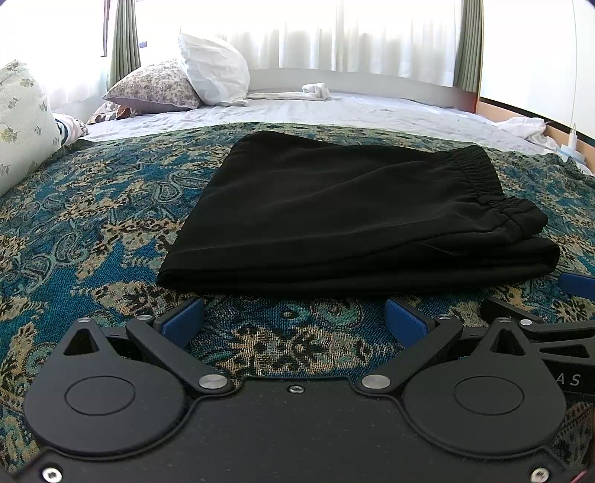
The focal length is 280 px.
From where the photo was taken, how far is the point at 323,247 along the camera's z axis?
16.5 cm

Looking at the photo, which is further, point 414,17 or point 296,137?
point 414,17

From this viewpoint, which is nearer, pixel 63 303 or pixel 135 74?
pixel 63 303

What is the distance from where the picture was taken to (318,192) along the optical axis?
0.217 m

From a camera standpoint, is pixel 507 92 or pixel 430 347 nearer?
pixel 430 347

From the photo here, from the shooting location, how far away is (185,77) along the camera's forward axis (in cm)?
91.1

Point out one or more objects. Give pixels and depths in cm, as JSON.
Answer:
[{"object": "elastic waistband", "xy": [480, 175], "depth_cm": 25.8}, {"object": "black pants", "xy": [346, 219], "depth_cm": 19.5}, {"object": "patterned bedspread", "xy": [93, 230], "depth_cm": 20.6}]

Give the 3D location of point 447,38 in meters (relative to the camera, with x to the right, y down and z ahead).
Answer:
(0.975, -1.266, 1.258)

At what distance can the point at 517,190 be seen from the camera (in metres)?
0.331

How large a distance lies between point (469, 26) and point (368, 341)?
2045 millimetres

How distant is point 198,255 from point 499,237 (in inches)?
8.49

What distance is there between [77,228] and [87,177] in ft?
0.609

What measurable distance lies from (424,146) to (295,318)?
48.0 centimetres

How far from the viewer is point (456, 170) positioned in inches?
10.70

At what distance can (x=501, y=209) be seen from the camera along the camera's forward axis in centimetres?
20.4

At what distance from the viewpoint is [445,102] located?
149.8 centimetres

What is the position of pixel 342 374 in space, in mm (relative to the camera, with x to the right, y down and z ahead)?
(21, 65, 116)

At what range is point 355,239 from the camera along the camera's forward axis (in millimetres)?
170
